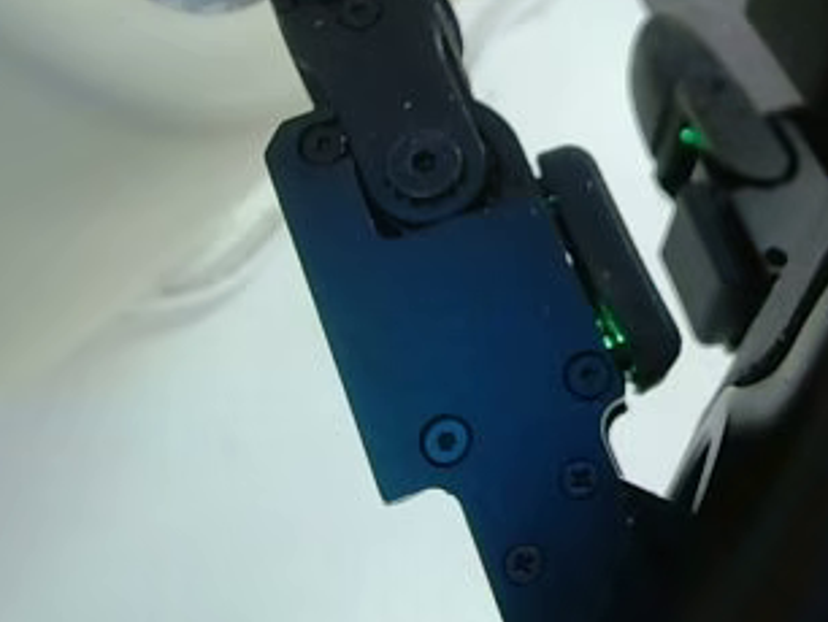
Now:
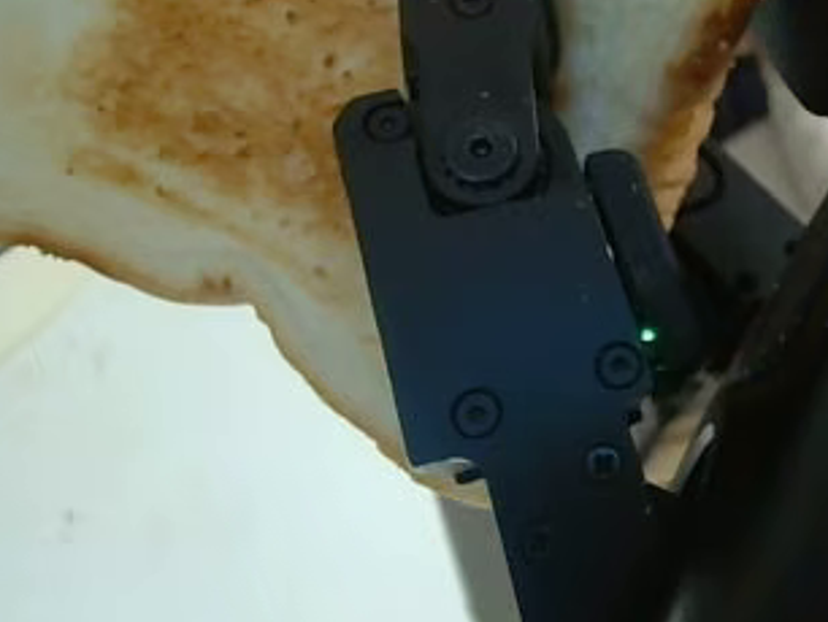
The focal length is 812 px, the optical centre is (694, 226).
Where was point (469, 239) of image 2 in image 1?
moved
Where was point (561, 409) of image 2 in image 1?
moved
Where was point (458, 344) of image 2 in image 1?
moved
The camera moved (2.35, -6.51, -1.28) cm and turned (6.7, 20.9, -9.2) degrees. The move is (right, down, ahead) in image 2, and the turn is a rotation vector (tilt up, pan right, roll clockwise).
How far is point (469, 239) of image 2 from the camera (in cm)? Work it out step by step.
Same point in image 1: it moved, so can't triangulate
Depth by eye ≈ 7.6 cm
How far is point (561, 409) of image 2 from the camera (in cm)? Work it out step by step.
Same point in image 1: it moved, so can't triangulate
Depth by eye ≈ 7.2 cm
